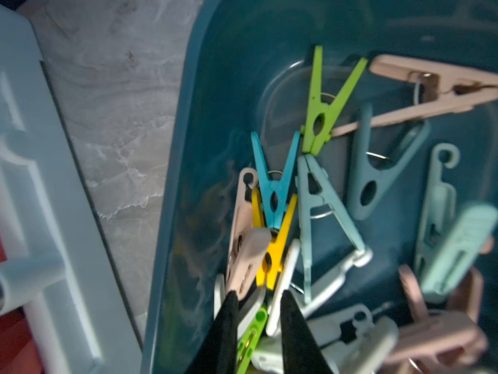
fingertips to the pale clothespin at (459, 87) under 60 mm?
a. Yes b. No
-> b
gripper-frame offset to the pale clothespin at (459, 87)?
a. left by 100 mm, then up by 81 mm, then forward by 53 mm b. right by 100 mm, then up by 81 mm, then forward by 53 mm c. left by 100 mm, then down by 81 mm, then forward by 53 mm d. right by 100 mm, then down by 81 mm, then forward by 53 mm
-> b
